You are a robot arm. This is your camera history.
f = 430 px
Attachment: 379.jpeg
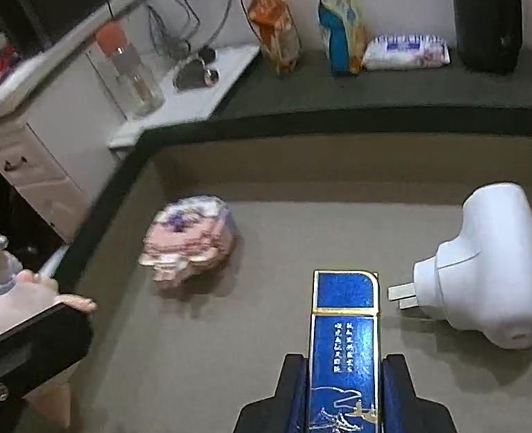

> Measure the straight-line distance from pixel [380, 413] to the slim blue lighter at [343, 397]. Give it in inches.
Looks like 0.4 in.
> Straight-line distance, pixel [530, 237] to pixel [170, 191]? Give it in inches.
Around 9.5 in.
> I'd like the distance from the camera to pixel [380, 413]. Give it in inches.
Close to 4.1 in.
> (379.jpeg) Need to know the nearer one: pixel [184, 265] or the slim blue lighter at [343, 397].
The slim blue lighter at [343, 397], by the look of it.
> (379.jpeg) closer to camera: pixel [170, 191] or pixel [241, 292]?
Pixel [241, 292], it seems.
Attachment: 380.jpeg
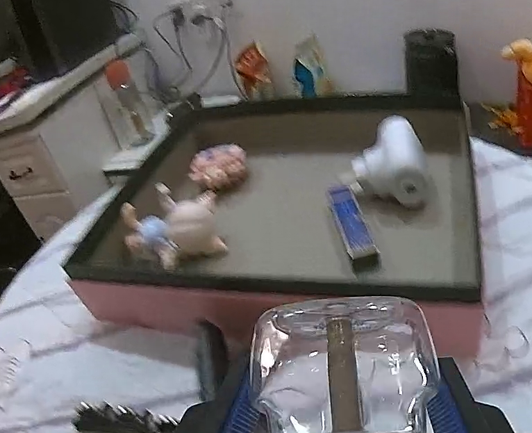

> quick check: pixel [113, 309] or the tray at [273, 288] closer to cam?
The nearer one is the tray at [273, 288].
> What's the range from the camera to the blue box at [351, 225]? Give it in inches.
Its depth is about 11.9 in.
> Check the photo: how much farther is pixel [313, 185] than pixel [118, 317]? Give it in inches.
About 3.0 in.
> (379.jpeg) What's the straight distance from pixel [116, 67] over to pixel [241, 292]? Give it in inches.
It's about 36.5 in.
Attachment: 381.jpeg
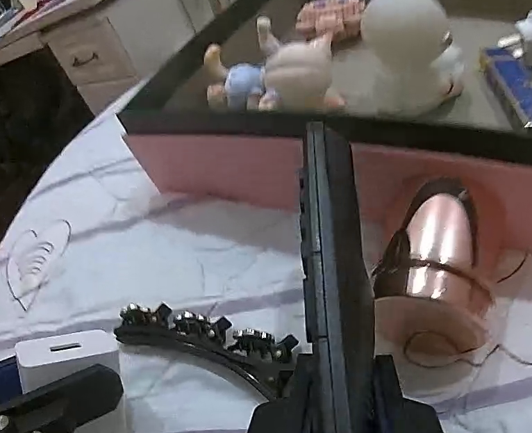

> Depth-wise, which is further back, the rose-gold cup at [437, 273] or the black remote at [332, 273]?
The rose-gold cup.
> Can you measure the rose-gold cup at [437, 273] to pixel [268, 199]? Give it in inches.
Roughly 4.1 in.
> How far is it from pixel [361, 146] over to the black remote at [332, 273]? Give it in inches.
Around 3.0 in.
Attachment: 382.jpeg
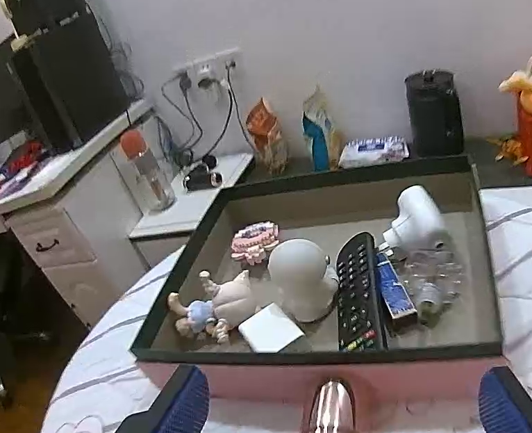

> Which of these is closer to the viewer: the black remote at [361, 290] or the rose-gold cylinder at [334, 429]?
The nearer one is the rose-gold cylinder.
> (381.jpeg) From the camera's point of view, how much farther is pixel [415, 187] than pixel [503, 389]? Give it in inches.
My estimate is 1.2 in.
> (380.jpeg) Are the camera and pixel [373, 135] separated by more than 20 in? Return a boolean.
False
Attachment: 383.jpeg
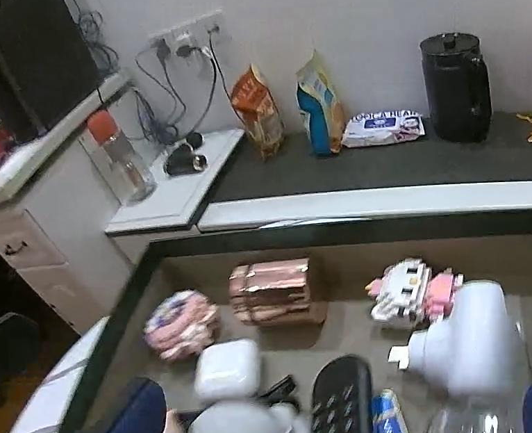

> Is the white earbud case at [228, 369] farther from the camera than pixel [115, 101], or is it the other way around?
The more distant is pixel [115, 101].
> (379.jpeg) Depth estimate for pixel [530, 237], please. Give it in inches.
Roughly 5.5 in from the viewpoint.
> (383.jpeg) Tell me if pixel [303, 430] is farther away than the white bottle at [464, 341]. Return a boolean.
True
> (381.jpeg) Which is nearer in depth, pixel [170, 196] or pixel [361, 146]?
Pixel [361, 146] is closer to the camera.
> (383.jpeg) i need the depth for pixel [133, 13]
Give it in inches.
About 43.4 in from the camera.
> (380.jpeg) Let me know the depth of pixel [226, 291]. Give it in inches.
Pixel [226, 291] sits about 9.6 in away.
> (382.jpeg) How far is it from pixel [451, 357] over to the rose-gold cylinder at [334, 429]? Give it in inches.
That's roughly 3.3 in.
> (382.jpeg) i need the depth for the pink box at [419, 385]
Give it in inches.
9.9 in.
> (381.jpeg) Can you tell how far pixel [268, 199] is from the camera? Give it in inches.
The camera is 8.4 in from pixel [268, 199].
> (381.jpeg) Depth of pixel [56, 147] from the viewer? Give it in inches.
I'd estimate 66.6 in.
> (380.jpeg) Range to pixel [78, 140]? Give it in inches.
About 44.6 in.
